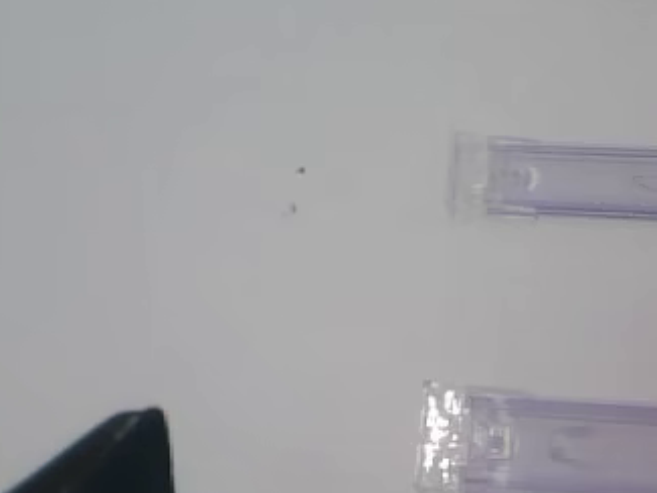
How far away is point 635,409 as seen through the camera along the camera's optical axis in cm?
33.0

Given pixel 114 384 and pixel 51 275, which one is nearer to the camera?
pixel 114 384

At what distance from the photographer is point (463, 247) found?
1.243 feet

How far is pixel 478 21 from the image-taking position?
0.45 m

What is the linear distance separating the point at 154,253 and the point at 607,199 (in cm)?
17.9

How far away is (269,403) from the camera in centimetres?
35.6

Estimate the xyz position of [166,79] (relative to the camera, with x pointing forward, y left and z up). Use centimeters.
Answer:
(45.6, 7.2, 7.5)

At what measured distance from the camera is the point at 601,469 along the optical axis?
0.32 metres

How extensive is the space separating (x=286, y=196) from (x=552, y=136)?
0.371 feet

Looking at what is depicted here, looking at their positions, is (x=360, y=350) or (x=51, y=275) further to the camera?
(x=51, y=275)

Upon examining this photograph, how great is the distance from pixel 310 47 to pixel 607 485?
24.0 cm

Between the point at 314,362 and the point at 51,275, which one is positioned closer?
the point at 314,362

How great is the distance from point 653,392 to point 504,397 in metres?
0.05

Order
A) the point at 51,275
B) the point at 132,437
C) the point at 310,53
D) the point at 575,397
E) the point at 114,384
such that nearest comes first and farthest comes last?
the point at 132,437 < the point at 575,397 < the point at 114,384 < the point at 51,275 < the point at 310,53

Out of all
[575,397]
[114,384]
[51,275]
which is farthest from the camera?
[51,275]

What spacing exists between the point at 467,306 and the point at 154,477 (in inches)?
10.03

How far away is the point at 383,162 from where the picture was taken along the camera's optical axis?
40.9 cm

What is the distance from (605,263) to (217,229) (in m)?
0.15

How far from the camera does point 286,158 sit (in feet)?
1.37

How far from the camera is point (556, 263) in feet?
1.21

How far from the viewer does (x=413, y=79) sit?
43.4 centimetres

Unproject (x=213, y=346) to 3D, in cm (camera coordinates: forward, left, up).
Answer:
(37.2, 4.1, -3.6)

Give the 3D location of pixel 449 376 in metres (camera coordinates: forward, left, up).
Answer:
(0.349, -0.043, -0.046)
